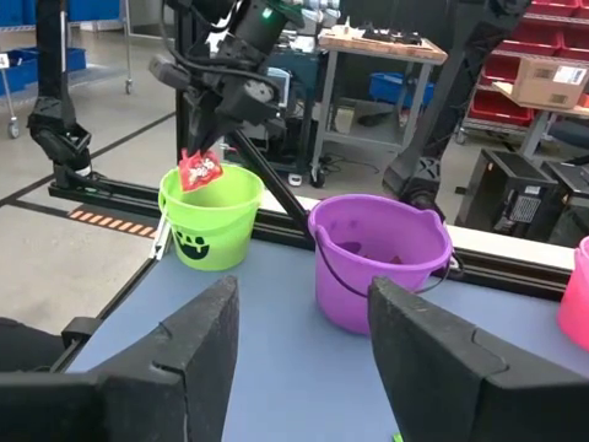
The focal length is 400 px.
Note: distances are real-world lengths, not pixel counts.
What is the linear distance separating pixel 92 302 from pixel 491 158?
6.974 ft

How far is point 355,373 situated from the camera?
45.1 centimetres

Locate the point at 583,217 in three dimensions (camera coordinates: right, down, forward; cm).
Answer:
(151.8, -1.6, 217.6)

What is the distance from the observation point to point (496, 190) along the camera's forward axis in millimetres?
2116

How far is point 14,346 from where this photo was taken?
621 mm

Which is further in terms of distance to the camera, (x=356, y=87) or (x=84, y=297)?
(x=356, y=87)

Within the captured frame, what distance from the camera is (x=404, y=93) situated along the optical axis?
10.494ft

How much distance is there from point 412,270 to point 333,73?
2335mm

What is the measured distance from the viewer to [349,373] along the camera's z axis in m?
0.450

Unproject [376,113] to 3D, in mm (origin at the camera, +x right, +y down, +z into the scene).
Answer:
(664, -881, 3311)

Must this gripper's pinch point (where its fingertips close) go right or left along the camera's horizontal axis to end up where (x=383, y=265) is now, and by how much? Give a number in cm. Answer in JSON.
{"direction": "right", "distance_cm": 8.6}

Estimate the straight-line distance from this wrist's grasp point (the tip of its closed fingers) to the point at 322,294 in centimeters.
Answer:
39.9

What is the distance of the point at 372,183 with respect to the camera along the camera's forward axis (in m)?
3.022

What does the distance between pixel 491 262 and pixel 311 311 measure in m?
0.324

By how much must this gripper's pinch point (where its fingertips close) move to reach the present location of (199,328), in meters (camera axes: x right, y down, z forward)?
(-0.021, 0.000, -0.038)

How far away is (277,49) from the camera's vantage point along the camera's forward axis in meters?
2.468

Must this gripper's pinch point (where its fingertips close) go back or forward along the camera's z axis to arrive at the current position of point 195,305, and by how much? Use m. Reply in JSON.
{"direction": "back", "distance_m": 0.027}

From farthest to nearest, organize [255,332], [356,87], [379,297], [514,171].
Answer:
[356,87] → [514,171] → [255,332] → [379,297]

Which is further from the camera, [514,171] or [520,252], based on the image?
[514,171]

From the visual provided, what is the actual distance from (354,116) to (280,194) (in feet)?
8.876

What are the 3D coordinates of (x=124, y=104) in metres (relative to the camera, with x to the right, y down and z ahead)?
(-1.789, -1.218, 4.051)

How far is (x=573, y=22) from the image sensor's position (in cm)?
354.7

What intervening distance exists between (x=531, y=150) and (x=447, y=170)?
68.8 centimetres

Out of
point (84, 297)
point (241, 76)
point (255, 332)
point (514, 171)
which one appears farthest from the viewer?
point (514, 171)

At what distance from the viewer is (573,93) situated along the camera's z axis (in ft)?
7.850

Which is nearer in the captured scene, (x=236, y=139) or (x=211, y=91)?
(x=211, y=91)

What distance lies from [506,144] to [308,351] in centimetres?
428.3
